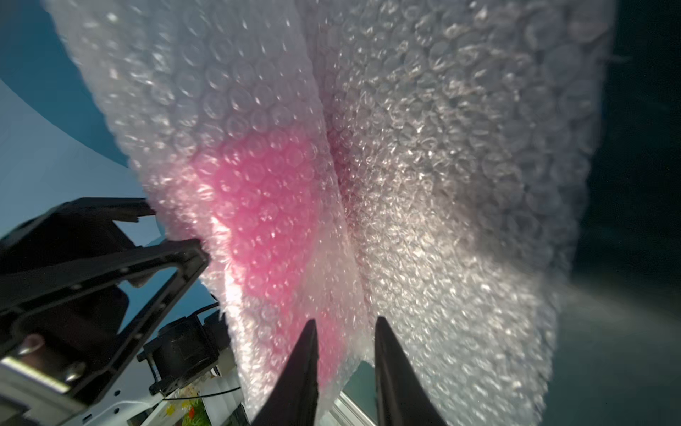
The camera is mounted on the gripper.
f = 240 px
Quick one: depth of the point at 532,265, in inches? A rough figure will do. -> about 4 inches
Quick one: depth of the point at 482,213, in inches? A rough figure will do. -> about 4 inches
Quick one: depth of the point at 134,268, in inches? A rough figure will do. -> about 4 inches
Quick one: depth of the point at 215,279, in inches? A rough figure will do. -> about 5 inches
Quick one: depth of the point at 273,336, in inches? A rough figure will do. -> about 5 inches
Quick one: depth of the point at 497,146, in inches? A rough figure will do. -> about 3 inches
I'd like the distance from the camera to the point at 138,145. Report lengths in inches. A rough figure will do. -> about 4 inches
